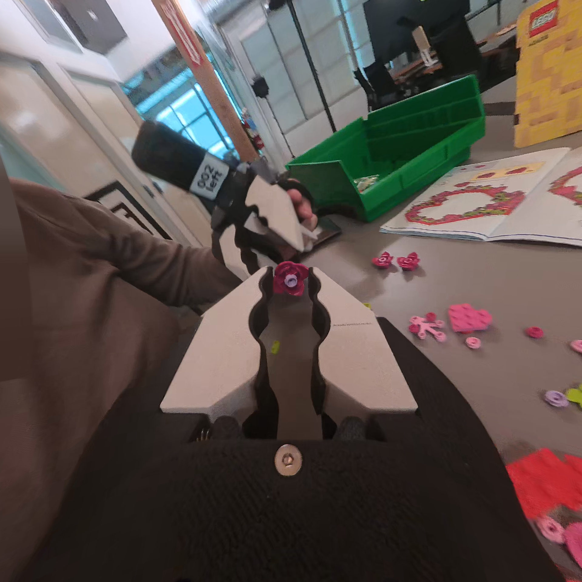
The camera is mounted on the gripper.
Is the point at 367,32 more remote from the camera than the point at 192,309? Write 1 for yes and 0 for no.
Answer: 1
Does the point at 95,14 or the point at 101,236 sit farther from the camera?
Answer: the point at 95,14
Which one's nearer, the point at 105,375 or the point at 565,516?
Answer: the point at 565,516
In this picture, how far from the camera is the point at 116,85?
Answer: 319.6 centimeters
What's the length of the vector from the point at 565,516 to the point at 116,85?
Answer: 480.3 centimeters
